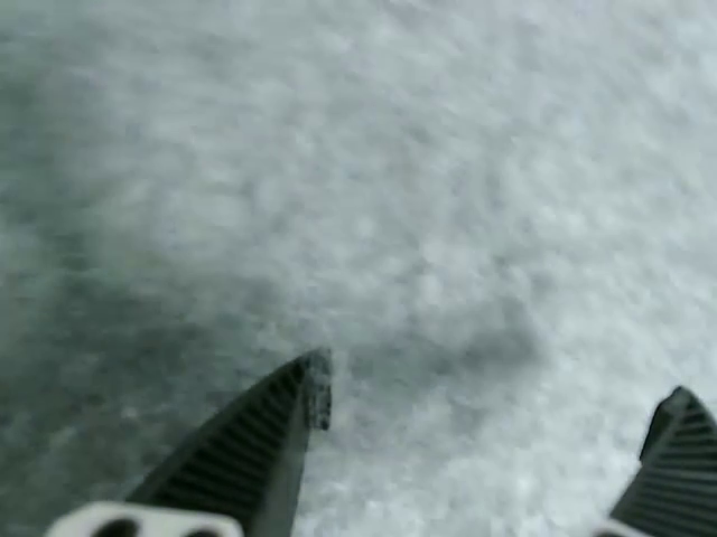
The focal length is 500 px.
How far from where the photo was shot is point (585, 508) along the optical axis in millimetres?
135

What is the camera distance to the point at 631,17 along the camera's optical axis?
0.517ft

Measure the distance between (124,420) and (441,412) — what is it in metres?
0.081

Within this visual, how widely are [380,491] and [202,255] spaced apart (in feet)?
0.253

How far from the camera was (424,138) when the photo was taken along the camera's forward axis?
0.475 feet

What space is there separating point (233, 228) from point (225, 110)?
33mm

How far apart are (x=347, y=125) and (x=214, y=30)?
4.6 cm

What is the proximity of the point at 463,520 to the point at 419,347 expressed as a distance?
0.150 feet

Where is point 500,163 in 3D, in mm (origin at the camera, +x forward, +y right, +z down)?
(146, 37, -30)

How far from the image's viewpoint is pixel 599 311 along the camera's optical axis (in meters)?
0.143

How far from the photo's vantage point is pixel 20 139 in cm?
13.3

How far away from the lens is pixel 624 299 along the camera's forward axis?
0.145m

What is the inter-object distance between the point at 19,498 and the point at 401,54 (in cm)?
15.3

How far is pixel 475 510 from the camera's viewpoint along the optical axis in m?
0.132

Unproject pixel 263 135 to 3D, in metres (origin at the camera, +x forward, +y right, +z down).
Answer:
(0.140, -0.030, -0.037)

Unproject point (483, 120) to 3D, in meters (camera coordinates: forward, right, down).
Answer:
(0.147, 0.033, -0.043)

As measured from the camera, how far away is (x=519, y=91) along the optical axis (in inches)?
5.91

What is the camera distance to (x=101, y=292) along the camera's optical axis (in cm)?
13.0
